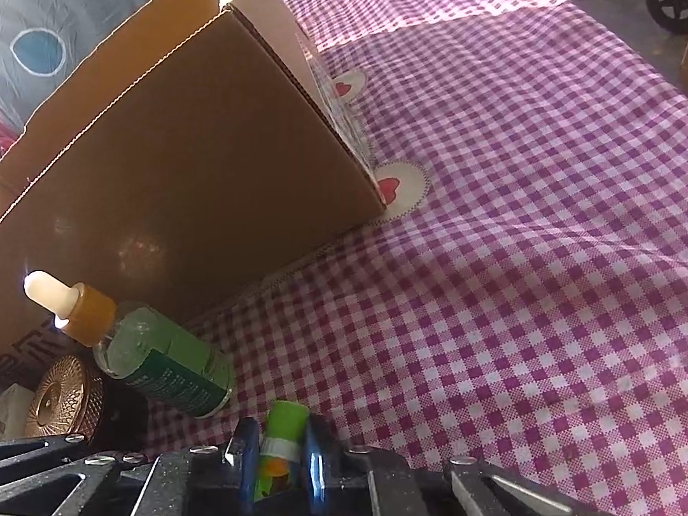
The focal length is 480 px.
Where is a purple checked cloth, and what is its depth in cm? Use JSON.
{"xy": [562, 303], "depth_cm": 12.9}
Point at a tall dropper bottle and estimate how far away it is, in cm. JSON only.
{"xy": [142, 350], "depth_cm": 16.6}
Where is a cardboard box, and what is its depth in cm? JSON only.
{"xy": [198, 154], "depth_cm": 16.2}
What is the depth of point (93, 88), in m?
0.321
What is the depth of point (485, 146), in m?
0.179
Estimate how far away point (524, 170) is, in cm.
16.2
